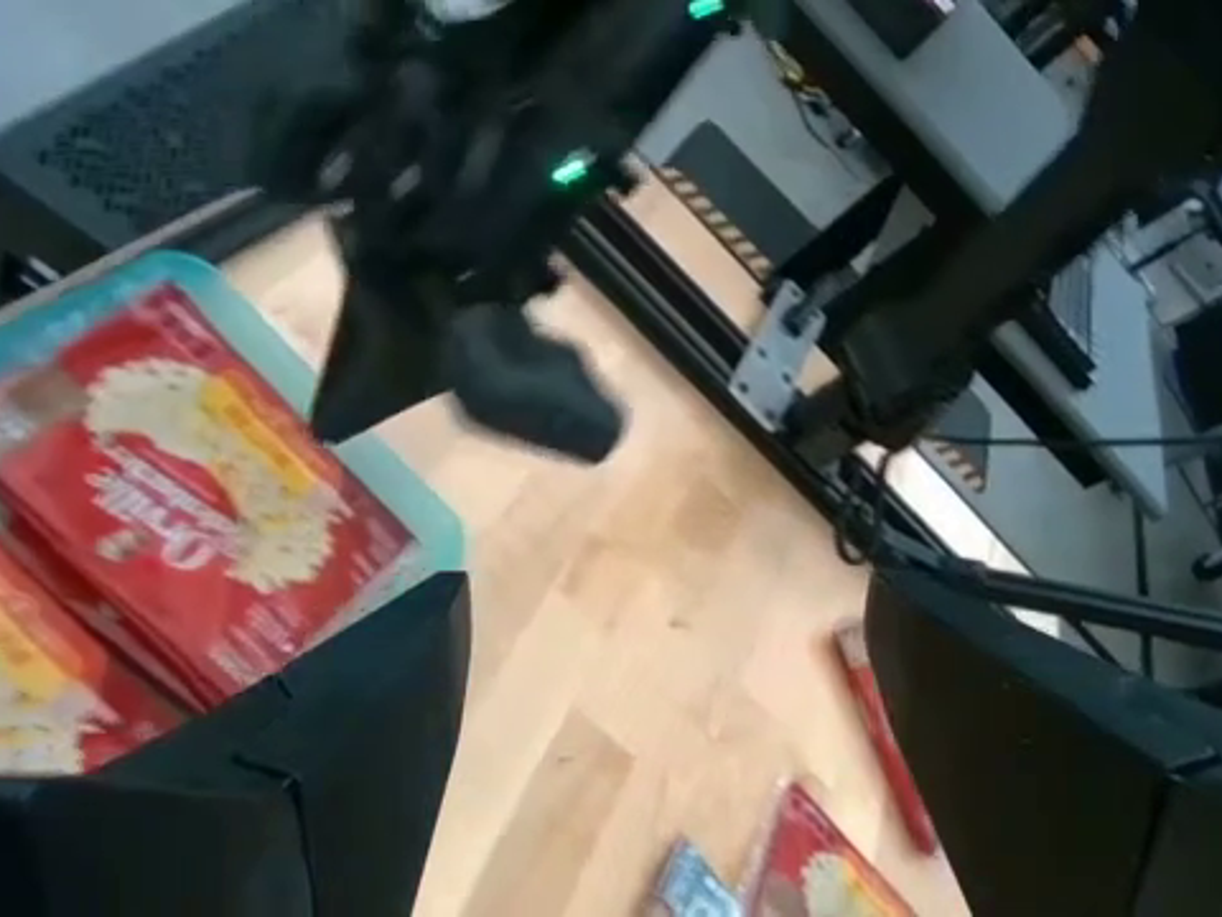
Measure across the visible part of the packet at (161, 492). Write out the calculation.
Actual size ≈ 10.5 cm
Edge pixels: (79, 571), (270, 391)
Size in the image = √((270 - 79)² + (571 - 391)²) = 262 px
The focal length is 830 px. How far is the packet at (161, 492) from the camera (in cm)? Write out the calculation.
Depth = focal length · actual size / size in the image = 830 · 10.5 / 262 = 33.3 cm
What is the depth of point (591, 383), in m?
0.239
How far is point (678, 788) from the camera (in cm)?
46.6
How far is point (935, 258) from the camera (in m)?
0.886
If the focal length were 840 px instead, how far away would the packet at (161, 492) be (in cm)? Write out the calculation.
Depth = focal length · actual size / size in the image = 840 · 10.5 / 262 = 33.7 cm
